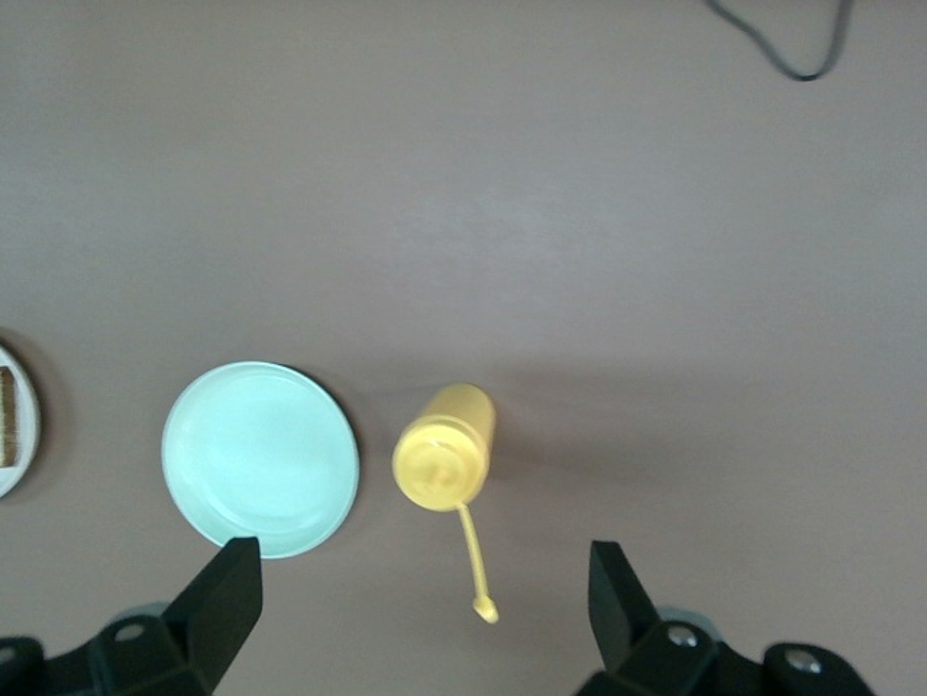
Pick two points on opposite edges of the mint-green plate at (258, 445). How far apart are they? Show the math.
True size ≈ 20.0 cm
Opposite edges: (162, 460), (358, 460)
Size in pixels = 358 − 162 = 196 px
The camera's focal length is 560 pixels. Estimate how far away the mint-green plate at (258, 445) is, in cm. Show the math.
Distance from the camera = focal length × true size ÷ size in pixels = 560 × 20.0 ÷ 196 = 57.1 cm
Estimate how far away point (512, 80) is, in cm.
50.9
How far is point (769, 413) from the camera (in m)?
0.518
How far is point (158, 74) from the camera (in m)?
0.541
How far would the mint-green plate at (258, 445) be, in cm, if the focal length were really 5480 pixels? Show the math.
Distance from the camera = focal length × true size ÷ size in pixels = 5480 × 20.0 ÷ 196 = 559.2 cm
